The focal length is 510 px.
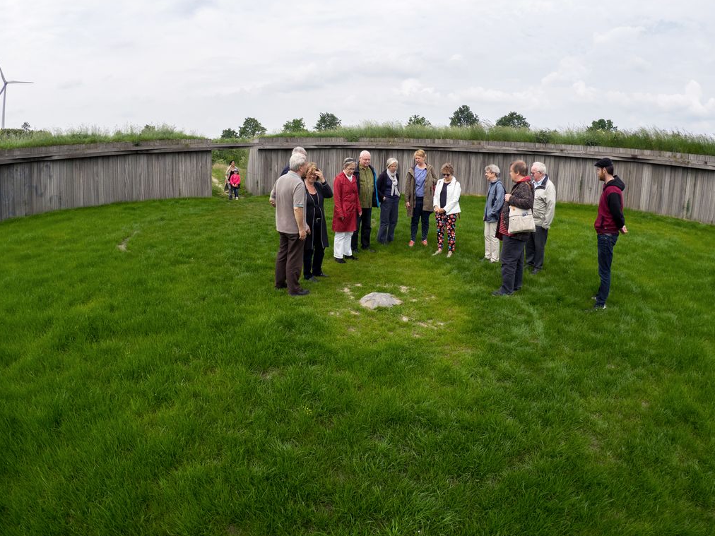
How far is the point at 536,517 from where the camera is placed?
355 cm

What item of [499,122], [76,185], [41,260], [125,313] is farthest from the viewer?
[499,122]

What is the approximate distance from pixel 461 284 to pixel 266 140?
494 inches

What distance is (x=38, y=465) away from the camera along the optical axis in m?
3.91

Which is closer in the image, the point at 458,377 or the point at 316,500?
the point at 316,500

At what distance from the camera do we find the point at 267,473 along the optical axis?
3.79 metres

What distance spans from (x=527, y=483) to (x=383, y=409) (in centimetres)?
132

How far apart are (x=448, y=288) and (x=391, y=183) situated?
3.29 meters

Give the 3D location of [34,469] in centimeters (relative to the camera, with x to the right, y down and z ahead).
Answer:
(-244, 152, 386)

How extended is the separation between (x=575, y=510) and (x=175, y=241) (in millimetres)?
9345

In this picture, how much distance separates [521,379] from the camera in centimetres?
535

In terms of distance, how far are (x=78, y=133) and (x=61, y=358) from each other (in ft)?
43.7

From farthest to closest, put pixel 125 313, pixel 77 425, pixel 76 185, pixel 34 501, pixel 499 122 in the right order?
pixel 499 122
pixel 76 185
pixel 125 313
pixel 77 425
pixel 34 501

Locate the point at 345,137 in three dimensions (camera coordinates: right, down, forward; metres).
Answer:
(-0.47, -4.99, 19.46)

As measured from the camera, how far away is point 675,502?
3.81m

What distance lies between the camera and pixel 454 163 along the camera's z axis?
19.2 meters

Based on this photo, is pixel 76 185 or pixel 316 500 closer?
pixel 316 500

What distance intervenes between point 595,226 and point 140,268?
732cm

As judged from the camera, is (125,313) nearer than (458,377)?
No

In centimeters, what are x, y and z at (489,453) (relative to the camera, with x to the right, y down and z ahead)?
(106, 149, 412)

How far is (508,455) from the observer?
415cm

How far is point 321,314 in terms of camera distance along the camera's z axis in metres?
6.97

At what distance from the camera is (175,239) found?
11.0 metres
